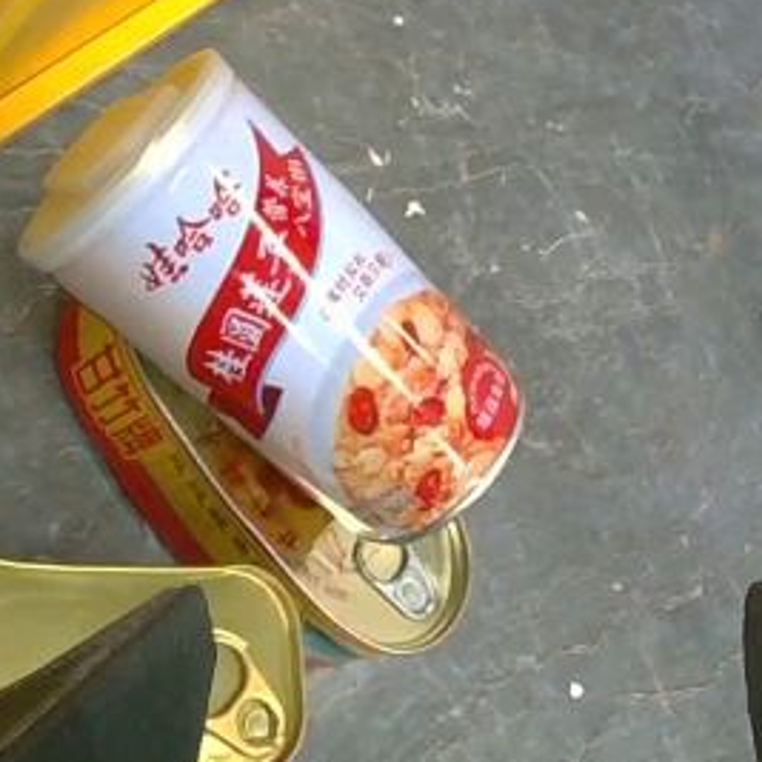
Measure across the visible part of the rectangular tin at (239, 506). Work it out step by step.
Actual size ~ 12.7 cm
Opposite edges: (79, 414), (450, 628)
Size in pixels = sqrt((450 - 79)**2 + (628 - 414)**2) = 428 px
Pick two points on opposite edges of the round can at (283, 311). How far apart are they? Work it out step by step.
Actual size ~ 6.1 cm
Opposite edges: (200, 395), (376, 220)
Size in pixels = sqrt((376 - 200)**2 + (395 - 220)**2) = 248 px
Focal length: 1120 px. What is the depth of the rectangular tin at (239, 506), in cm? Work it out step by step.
Distance from the camera = focal length * actual size / size in pixels = 1120 * 12.7 / 428 = 33.2 cm
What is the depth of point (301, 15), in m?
0.43
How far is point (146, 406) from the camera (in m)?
0.30
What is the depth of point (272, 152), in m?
0.25
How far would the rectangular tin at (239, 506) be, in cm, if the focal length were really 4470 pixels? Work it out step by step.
Distance from the camera = focal length * actual size / size in pixels = 4470 * 12.7 / 428 = 132.6 cm
